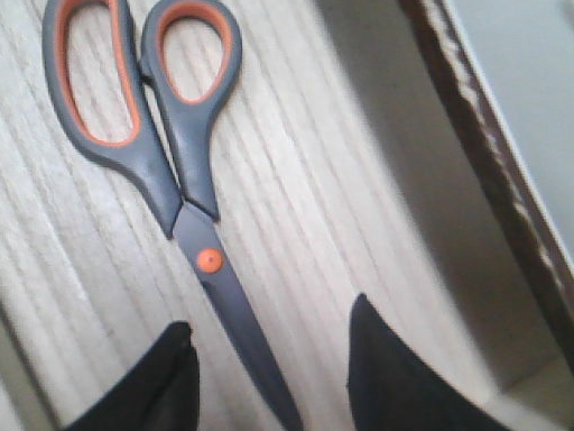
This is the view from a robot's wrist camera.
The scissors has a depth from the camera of 21.4 cm.
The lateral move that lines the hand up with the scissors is 3.6 cm left.
